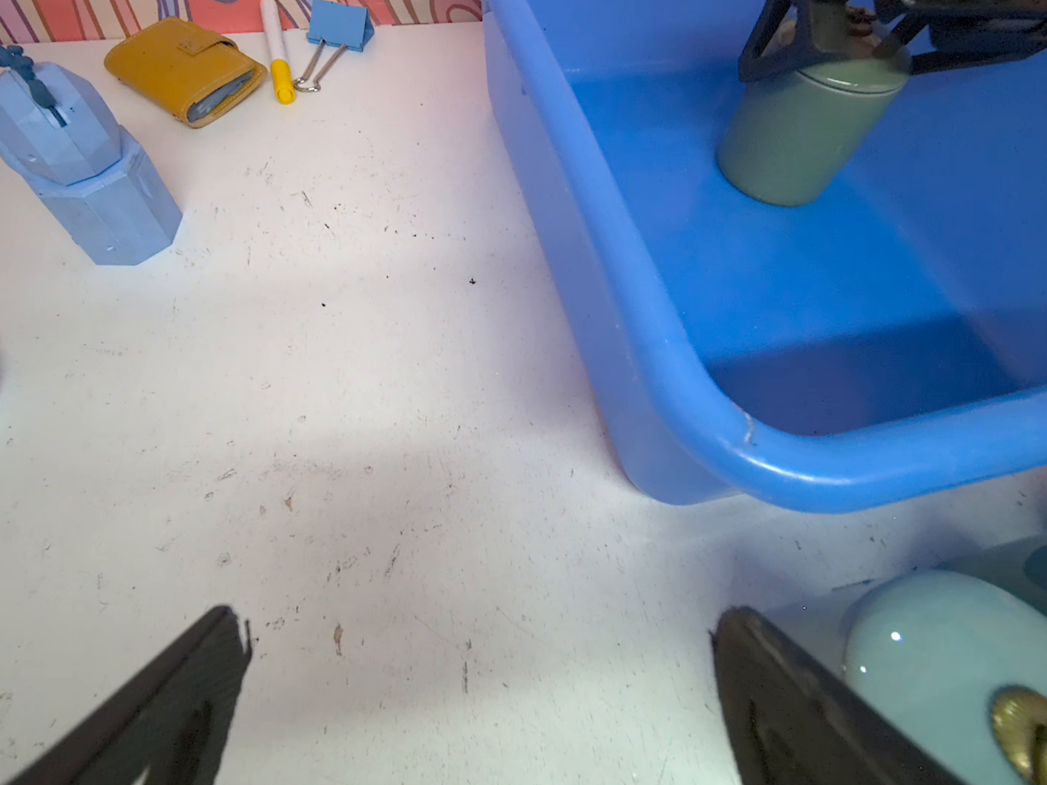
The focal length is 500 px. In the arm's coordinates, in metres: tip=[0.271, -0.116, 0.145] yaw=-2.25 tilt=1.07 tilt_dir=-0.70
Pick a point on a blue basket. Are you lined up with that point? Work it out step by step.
Blue basket: at (919, 447)
Where the gripper would land if lowered straight down: (464, 678)
Offset right in the image: about 0.115 m
Offset up in the image: about 0.042 m
Image right, in the arm's axes = (cos(yaw), sin(yaw)) = (cos(-2.25), sin(-2.25)) = (-0.628, -0.778)
Image up, in the arm's axes = (-sin(yaw), cos(yaw)) = (0.778, -0.628)
Move = offset right * image right + offset up * image up = 0.115 * (-0.628, -0.778) + 0.042 * (0.778, -0.628) = (-0.040, -0.116) m
New position = tip + move = (0.271, -0.116) + (-0.040, -0.116) = (0.231, -0.232) m
Length of the move = sqrt((-0.040)^2 + (-0.116)^2) = 0.123 m
Lined up (within 0.02 m)? 0.123 >= 0.02, so no
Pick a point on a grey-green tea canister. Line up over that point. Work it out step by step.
Grey-green tea canister: at (796, 133)
Where the gripper would land if lowered straight down: (464, 678)
Offset right in the image: about 0.202 m
Offset up in the image: about 0.269 m
Image right, in the arm's axes = (cos(yaw), sin(yaw)) = (cos(-2.25), sin(-2.25)) = (-0.628, -0.778)
Image up, in the arm's axes = (-sin(yaw), cos(yaw)) = (0.778, -0.628)
Move = offset right * image right + offset up * image up = 0.202 * (-0.628, -0.778) + 0.269 * (0.778, -0.628) = (0.082, -0.326) m
New position = tip + move = (0.271, -0.116) + (0.082, -0.326) = (0.353, -0.442) m
Length of the move = sqrt(0.082^2 + (-0.326)^2) = 0.336 m
Lined up to begin with (within 0.02 m)? 0.336 >= 0.02, so no
